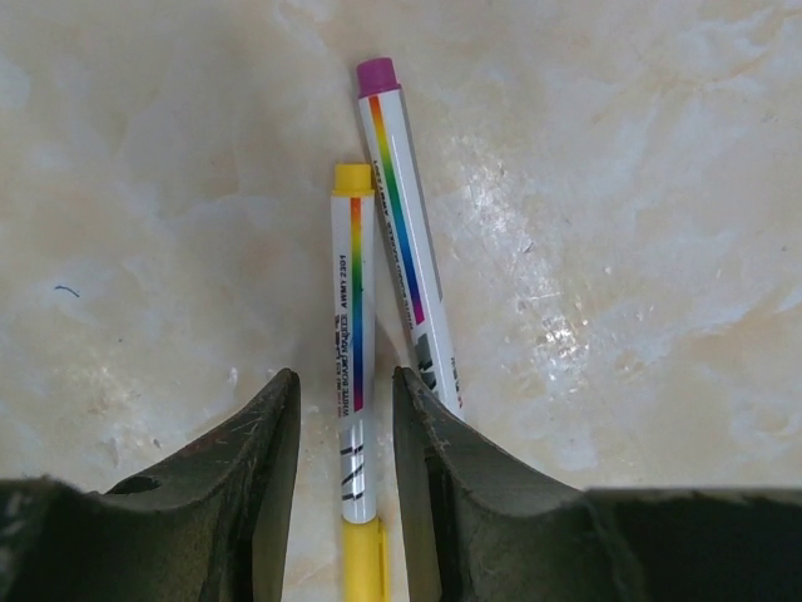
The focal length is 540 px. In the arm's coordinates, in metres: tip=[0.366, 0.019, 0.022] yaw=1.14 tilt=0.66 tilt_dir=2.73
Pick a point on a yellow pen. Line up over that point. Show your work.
Yellow pen: pixel (354, 314)
Where the gripper would land: (346, 379)
Offset right in the image: about 0.002 m
Offset up in the image: about 0.020 m
Image right, in the arm's axes = (cos(yaw), sin(yaw)) = (cos(1.14), sin(1.14)) = (0.418, 0.909)
Image up, in the arm's axes = (-sin(yaw), cos(yaw)) = (-0.909, 0.418)
Move = offset right * image right + offset up * image up = 0.002 * (0.418, 0.909) + 0.020 * (-0.909, 0.418) = (-0.017, 0.010) m
Goal = tip + move = (0.366, 0.019) + (-0.017, 0.010) = (0.349, 0.029) m
Distance to move = sqrt((-0.017)^2 + 0.010^2) = 0.01972 m
Lined up already (within 0.02 m)? 0.01972 < 0.02, so yes
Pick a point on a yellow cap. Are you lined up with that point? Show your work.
Yellow cap: pixel (362, 565)
Where the gripper would land: (346, 379)
Offset right in the image: about 0.005 m
Offset up in the image: about -0.058 m
Image right, in the arm's axes = (cos(yaw), sin(yaw)) = (cos(1.14), sin(1.14)) = (0.418, 0.909)
Image up, in the arm's axes = (-sin(yaw), cos(yaw)) = (-0.909, 0.418)
Move = offset right * image right + offset up * image up = 0.005 * (0.418, 0.909) + (-0.058) * (-0.909, 0.418) = (0.055, -0.020) m
Goal = tip + move = (0.366, 0.019) + (0.055, -0.020) = (0.421, -0.001) m
Distance to move = sqrt(0.055^2 + (-0.020)^2) = 0.059 m
Lined up (within 0.02 m)? 0.059 >= 0.02, so no
